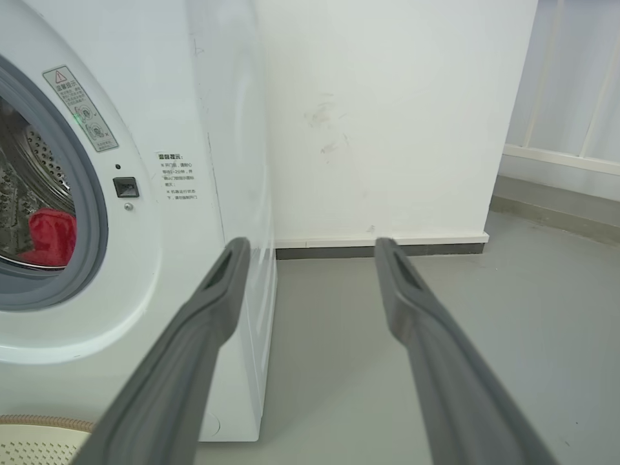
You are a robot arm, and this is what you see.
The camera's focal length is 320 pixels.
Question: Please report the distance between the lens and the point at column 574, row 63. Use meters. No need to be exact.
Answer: Approx. 1.18 meters

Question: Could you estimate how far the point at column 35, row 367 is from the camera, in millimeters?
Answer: Approx. 447 millimeters

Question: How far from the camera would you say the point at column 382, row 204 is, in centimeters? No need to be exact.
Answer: Approx. 99 centimeters

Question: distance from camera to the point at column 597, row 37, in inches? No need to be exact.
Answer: Approx. 44 inches

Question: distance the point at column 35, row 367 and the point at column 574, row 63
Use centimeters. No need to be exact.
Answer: Approx. 180 centimeters

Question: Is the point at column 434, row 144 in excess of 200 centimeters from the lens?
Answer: No

